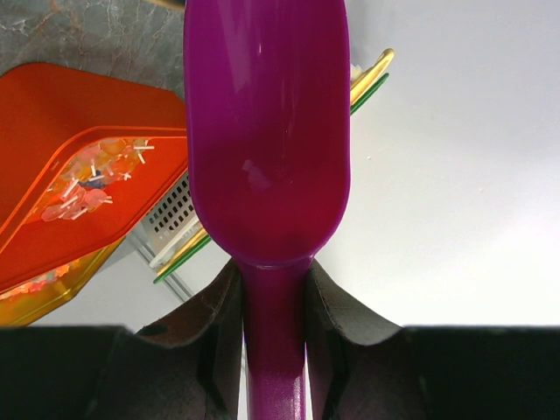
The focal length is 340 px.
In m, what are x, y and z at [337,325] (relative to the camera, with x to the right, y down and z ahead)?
(0.012, 0.024, 0.072)

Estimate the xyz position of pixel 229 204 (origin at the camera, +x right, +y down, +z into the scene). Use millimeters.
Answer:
(-17, -2, 116)

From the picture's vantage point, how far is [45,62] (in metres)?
0.20

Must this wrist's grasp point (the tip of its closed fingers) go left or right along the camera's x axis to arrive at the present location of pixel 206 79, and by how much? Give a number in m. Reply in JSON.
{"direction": "left", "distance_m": 0.022}

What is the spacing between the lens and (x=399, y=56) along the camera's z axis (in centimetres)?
49.3

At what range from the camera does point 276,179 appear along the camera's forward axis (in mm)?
115

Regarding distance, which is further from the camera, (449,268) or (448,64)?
(449,268)

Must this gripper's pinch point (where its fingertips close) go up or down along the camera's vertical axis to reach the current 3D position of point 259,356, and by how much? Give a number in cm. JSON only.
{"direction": "down", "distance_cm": 3.2}

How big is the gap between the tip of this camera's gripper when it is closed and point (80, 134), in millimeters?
137

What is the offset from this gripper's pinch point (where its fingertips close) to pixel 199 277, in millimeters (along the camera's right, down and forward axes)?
(-193, 145, 698)

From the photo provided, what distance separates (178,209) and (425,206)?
1.292ft

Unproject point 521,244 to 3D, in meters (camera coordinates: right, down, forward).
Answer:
(0.374, 0.052, 0.522)

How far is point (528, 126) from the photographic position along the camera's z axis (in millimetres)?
462

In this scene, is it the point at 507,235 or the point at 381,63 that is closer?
the point at 381,63

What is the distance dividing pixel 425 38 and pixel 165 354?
54.5 centimetres

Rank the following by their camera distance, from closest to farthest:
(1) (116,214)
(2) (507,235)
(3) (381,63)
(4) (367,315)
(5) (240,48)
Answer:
(4) (367,315) → (5) (240,48) → (3) (381,63) → (1) (116,214) → (2) (507,235)

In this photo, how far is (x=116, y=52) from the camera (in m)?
0.24

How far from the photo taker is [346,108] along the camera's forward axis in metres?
0.12

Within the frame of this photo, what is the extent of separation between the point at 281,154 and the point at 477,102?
1.561 ft

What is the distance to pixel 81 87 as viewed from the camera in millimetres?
218

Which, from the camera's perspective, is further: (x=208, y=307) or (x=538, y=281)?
(x=538, y=281)

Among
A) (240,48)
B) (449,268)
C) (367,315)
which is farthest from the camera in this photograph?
(449,268)

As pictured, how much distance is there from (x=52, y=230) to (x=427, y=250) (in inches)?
21.60

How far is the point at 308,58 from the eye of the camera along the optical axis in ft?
0.36

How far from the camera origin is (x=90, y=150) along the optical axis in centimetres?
29.6

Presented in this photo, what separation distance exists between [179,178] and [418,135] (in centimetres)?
36.3

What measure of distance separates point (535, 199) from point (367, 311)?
1.771 ft
